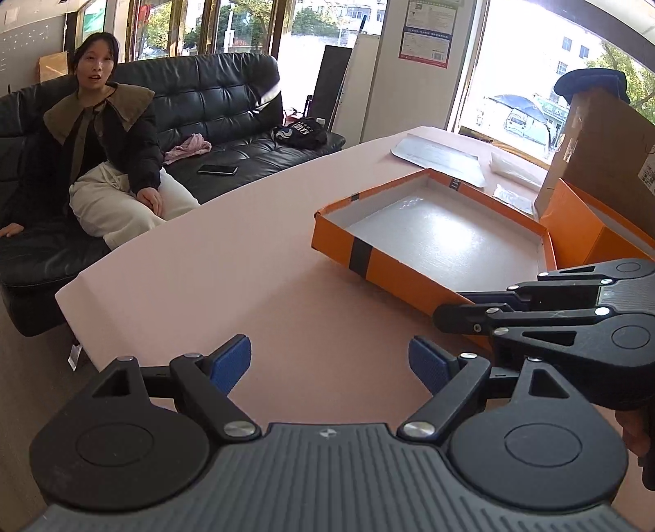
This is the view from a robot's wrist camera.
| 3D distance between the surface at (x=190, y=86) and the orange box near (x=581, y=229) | 66 inches |
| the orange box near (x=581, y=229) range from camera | 10 inches |
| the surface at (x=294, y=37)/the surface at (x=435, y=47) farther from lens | the surface at (x=294, y=37) |
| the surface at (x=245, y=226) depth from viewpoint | 12 inches |
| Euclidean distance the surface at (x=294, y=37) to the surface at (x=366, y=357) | 107 inches |
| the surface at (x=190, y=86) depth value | 50 inches |
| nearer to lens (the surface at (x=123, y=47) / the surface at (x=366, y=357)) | the surface at (x=366, y=357) |
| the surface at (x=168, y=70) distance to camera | 44 inches |
